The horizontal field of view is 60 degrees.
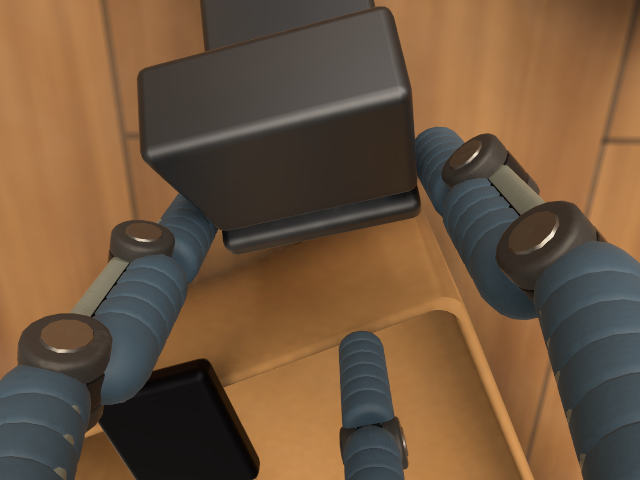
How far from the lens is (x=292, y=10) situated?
185 mm

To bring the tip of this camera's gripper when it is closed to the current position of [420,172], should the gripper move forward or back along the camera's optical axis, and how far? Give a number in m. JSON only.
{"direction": "back", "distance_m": 0.021}

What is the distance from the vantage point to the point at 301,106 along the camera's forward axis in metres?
0.114

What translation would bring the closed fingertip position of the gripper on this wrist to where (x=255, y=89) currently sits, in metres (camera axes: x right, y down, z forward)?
(-0.017, -0.038, -0.049)

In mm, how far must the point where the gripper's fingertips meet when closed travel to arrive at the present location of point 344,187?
29

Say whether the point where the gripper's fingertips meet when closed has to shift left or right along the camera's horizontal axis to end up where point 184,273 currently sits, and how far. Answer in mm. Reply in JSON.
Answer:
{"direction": "left", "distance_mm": 36}

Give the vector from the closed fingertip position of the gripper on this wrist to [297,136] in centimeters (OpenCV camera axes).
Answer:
(-0.8, -2.8, -4.9)

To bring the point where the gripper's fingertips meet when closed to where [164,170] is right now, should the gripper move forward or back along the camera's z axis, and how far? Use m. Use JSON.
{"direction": "back", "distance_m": 0.044}

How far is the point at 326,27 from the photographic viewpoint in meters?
0.119

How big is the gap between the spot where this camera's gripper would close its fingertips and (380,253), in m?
0.084

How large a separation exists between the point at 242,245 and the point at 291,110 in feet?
0.195

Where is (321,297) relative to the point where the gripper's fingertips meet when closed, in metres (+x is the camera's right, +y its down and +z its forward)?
(-0.003, 0.019, 0.070)

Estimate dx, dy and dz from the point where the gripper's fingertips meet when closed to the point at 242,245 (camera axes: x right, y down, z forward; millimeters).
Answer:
(-27, -4, -4)

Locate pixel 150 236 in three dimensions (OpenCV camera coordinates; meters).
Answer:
(-0.040, -0.001, 0.131)

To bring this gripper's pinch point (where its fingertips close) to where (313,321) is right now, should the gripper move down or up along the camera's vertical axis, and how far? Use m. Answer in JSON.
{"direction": "down", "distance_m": 0.027}

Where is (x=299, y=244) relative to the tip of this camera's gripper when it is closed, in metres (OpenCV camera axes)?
(-0.015, -0.004, 0.128)

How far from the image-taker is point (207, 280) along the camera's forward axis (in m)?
0.312

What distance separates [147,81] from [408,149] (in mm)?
62

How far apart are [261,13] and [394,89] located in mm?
96

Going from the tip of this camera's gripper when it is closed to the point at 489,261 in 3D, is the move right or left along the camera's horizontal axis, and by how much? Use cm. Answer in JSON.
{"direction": "right", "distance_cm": 2.5}
